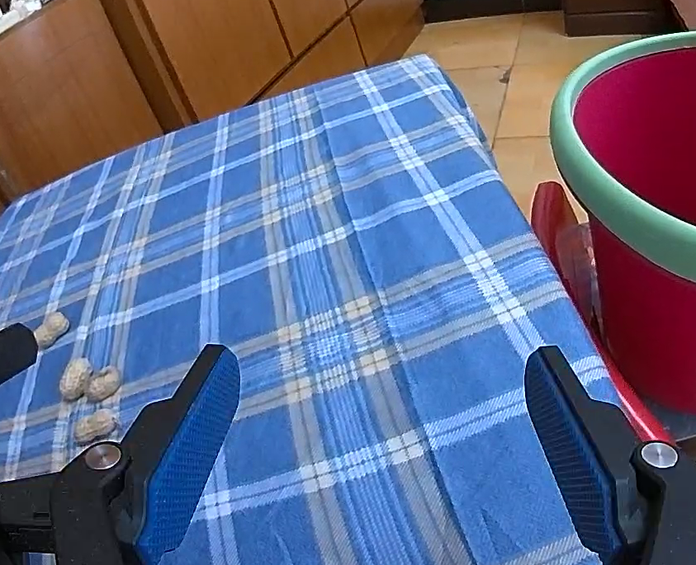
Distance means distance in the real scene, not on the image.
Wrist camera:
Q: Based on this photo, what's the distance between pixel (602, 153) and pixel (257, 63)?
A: 37.8 inches
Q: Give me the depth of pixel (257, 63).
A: 43.6 inches
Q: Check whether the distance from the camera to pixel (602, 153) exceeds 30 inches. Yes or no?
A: no
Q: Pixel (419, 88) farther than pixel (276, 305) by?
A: 5.7 inches
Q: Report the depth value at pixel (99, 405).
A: 10.6 inches
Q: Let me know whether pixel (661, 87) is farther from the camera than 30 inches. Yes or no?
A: no
